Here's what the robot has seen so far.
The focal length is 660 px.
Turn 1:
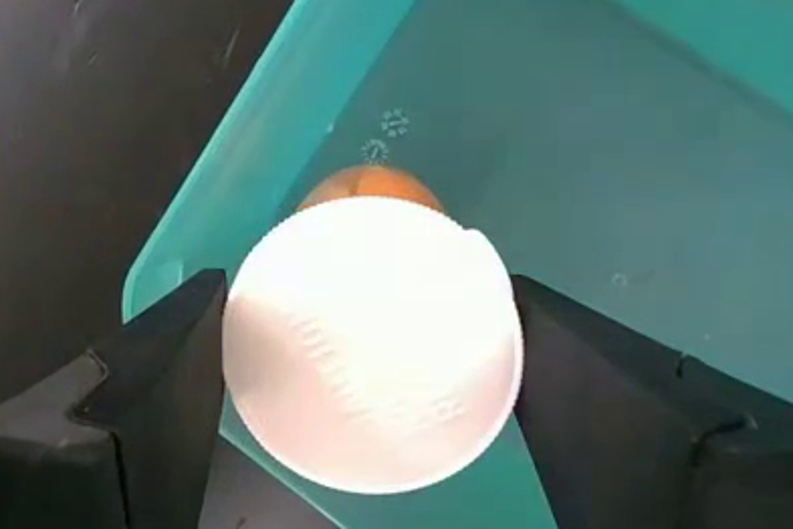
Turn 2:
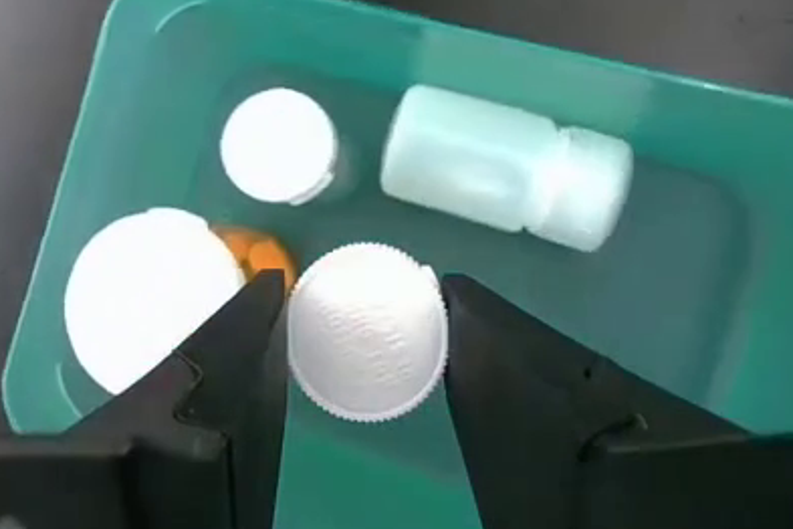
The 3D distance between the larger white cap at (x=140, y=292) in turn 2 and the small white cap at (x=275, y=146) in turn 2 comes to 0.044 meters.
